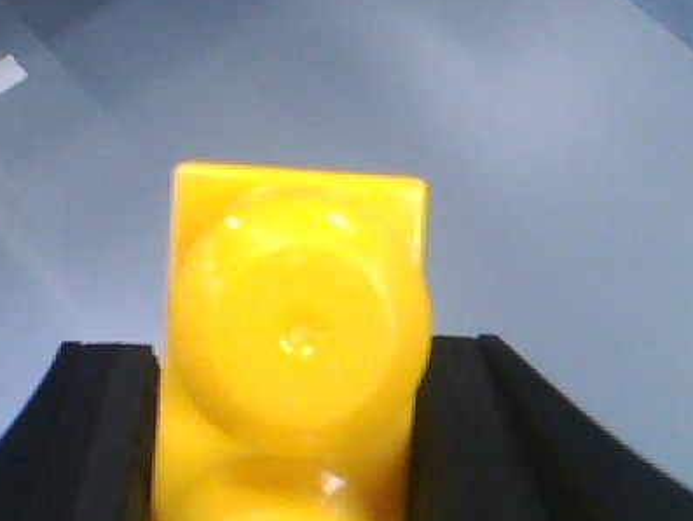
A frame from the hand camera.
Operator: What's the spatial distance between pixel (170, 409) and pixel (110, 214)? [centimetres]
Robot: 109.9 centimetres
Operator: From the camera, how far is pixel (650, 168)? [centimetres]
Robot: 131.2 centimetres
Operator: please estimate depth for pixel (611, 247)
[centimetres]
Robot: 125.5 centimetres
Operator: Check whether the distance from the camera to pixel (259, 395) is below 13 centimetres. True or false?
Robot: true
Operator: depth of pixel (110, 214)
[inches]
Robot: 45.9 inches
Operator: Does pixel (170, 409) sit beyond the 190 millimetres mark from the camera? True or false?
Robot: false
